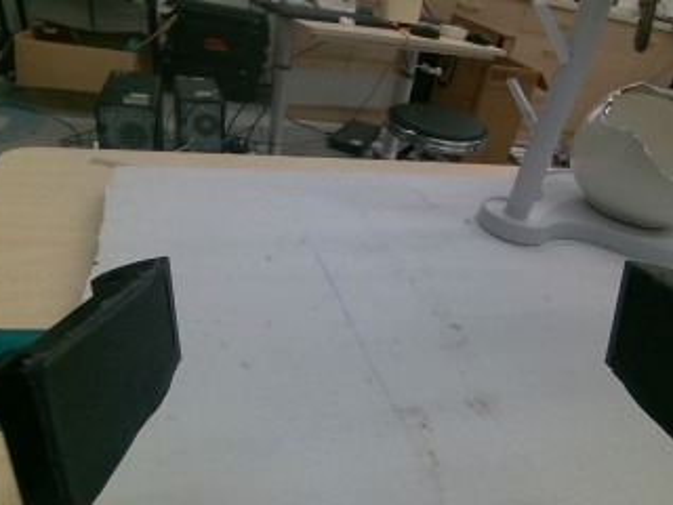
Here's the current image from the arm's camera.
Along the camera's viewing axis, the eggshell bowl seen at [653, 167] is 35.3 centimeters out.
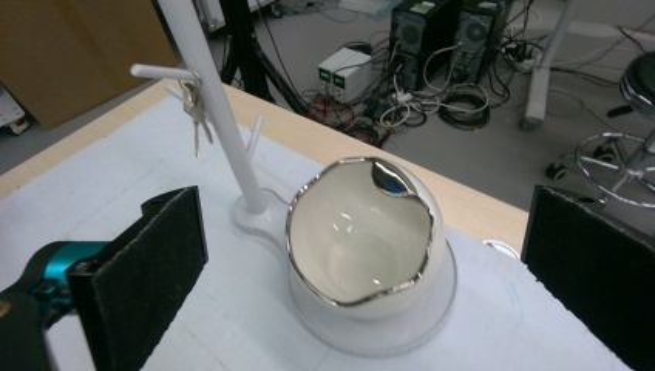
Along the camera's viewing axis, the peg post seen at [217, 116] is 28.2 centimeters out.
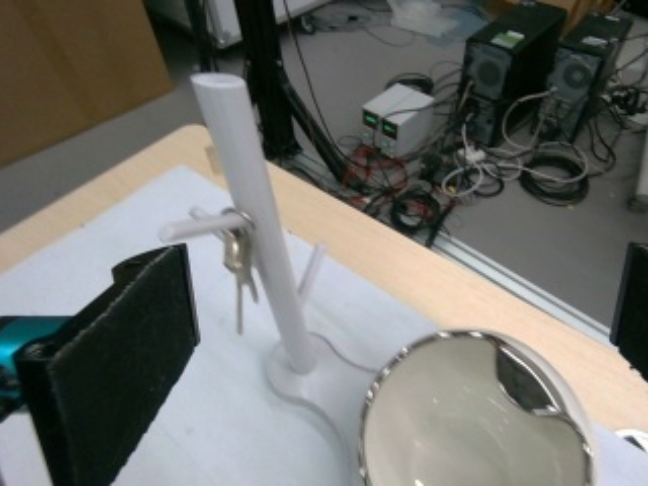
Along the camera's viewing axis, the key seen at [237, 266] is 23.0 centimeters out.
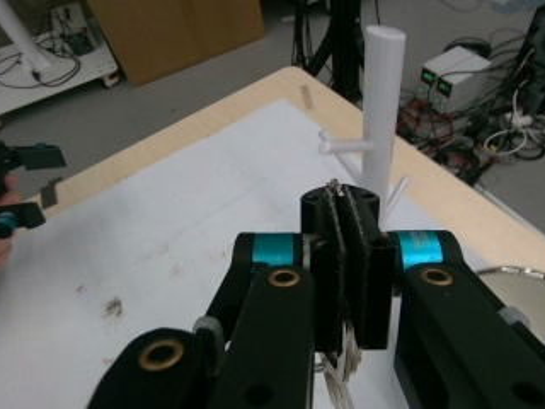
Along the camera's viewing axis, the point at [164, 113] is 171.5 centimeters out.
